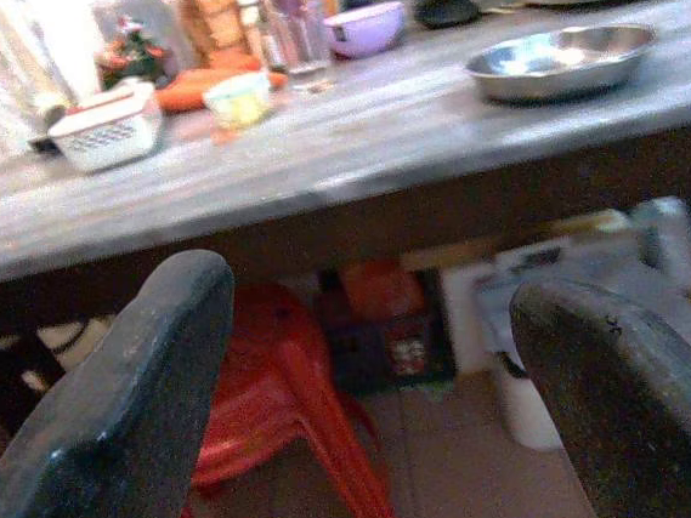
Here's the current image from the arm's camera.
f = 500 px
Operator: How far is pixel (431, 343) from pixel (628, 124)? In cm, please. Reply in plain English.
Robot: Straight-line distance, pixel (431, 343) to pixel (628, 124): 80.3 cm.
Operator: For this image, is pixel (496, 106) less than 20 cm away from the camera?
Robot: No.
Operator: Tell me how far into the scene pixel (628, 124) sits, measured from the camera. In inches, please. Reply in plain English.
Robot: Seen from the camera, pixel (628, 124) lies at a depth of 13.3 in.
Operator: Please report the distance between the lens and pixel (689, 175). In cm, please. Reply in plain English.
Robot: Pixel (689, 175) lies at roughly 36.7 cm from the camera.
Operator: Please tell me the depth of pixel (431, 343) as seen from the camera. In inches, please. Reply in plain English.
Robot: Pixel (431, 343) has a depth from the camera of 42.9 in.
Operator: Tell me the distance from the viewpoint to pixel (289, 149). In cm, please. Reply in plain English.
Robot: Along the camera's viewing axis, pixel (289, 149) is 46.5 cm out.
